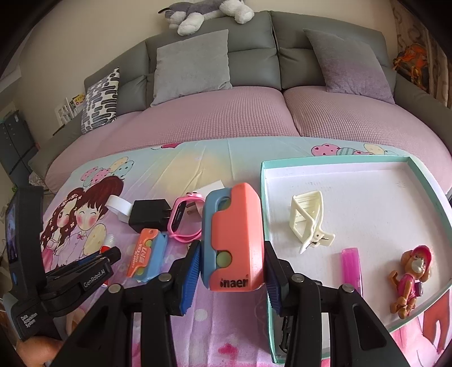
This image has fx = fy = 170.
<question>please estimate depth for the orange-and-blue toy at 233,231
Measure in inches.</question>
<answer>4.1 inches</answer>
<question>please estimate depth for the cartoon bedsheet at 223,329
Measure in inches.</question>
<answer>5.2 inches</answer>
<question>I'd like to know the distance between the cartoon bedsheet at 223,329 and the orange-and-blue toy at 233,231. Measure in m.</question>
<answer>0.108 meters</answer>
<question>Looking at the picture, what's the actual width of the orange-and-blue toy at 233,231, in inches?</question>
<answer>1.5 inches</answer>
